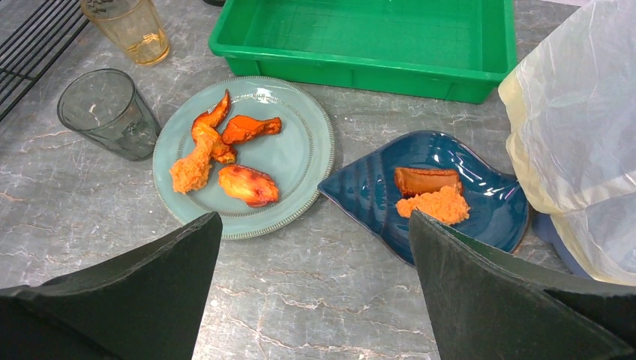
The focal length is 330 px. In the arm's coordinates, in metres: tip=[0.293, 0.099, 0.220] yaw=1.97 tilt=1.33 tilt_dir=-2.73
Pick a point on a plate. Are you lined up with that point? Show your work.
Plate: pixel (290, 154)
Spot straight below the gripper: (326, 284)
Offset right in the picture ~ -0.042 m
Offset up in the picture ~ 0.151 m
Picture right, in the arm's axes = (cos(yaw), sin(yaw)) = (cos(1.97), sin(1.97)) = (-0.389, 0.921)
Picture up, in the arm's axes = (-sin(yaw), cos(yaw)) = (-0.921, -0.389)
Move = offset right * picture right + offset up * picture up = -0.042 * (-0.389, 0.921) + 0.151 * (-0.921, -0.389) = (-0.123, -0.097) m
Goal = tip + move = (0.293, 0.099) + (-0.123, -0.097) = (0.170, 0.002) m
Distance to move = sqrt((-0.123)**2 + (-0.097)**2) = 0.157 m
Lined up (within 0.02 m)? 0.157 >= 0.02, so no
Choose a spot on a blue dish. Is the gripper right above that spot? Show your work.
Blue dish: pixel (361, 187)
Spot straight below the gripper: (326, 284)
Offset right in the picture ~ 0.040 m
Offset up in the picture ~ 0.099 m
Picture right, in the arm's axes = (cos(yaw), sin(yaw)) = (cos(1.97), sin(1.97)) = (-0.389, 0.921)
Picture up, in the arm's axes = (-sin(yaw), cos(yaw)) = (-0.921, -0.389)
Move = offset right * picture right + offset up * picture up = 0.040 * (-0.389, 0.921) + 0.099 * (-0.921, -0.389) = (-0.107, -0.002) m
Goal = tip + move = (0.293, 0.099) + (-0.107, -0.002) = (0.186, 0.097) m
Distance to move = sqrt((-0.107)**2 + (-0.002)**2) = 0.107 m
Lined up (within 0.02 m)? 0.107 >= 0.02, so no
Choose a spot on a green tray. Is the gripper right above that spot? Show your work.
Green tray: pixel (420, 48)
Spot straight below the gripper: (326, 284)
Offset right in the picture ~ 0.139 m
Offset up in the picture ~ 0.322 m
Picture right, in the arm's axes = (cos(yaw), sin(yaw)) = (cos(1.97), sin(1.97)) = (-0.389, 0.921)
Picture up, in the arm's axes = (-sin(yaw), cos(yaw)) = (-0.921, -0.389)
Move = offset right * picture right + offset up * picture up = 0.139 * (-0.389, 0.921) + 0.322 * (-0.921, -0.389) = (-0.351, 0.003) m
Goal = tip + move = (0.293, 0.099) + (-0.351, 0.003) = (-0.058, 0.102) m
Distance to move = sqrt((-0.351)**2 + 0.003**2) = 0.351 m
Lined up (within 0.02 m)? 0.351 >= 0.02, so no
